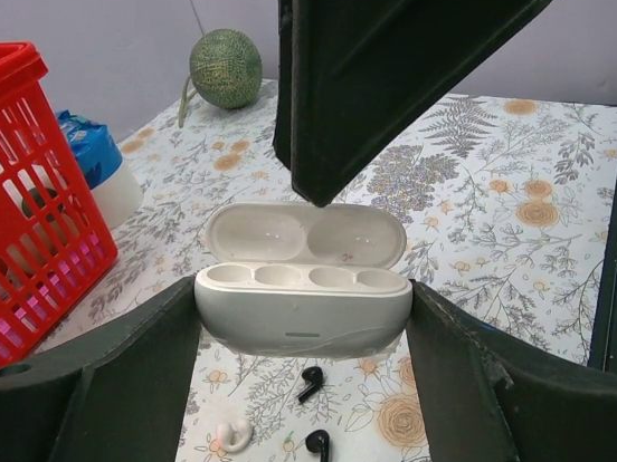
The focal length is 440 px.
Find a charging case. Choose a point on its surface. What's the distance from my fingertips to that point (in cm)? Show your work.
Where the fingertips would meet: at (304, 290), depth ≈ 14.9 cm
Charging case: at (303, 286), depth ≈ 12.8 cm
Ahead = object depth - fingertip depth = 12.8 - 14.9 = -2.1 cm
Right of the fingertips ≈ 0.0 cm
Down from the fingertips ≈ -0.4 cm
Total distance = √(ahead² + right² + down²) = √((-2.1)² + 0.0² + (-0.4)²) = 2.1 cm
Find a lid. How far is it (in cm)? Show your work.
Pixel: (286, 232)
Edge pixels: (206, 230), (404, 237)
Size in the image = √((404 - 206)² + (237 - 230)²) = 198 px
Actual size ≈ 7.3 cm
Distance = focal length · actual size / size in the image = 440 · 7.3 / 198 = 16.2 cm
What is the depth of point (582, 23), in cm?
55.5
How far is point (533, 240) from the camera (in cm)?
42.3
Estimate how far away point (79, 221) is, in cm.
45.0
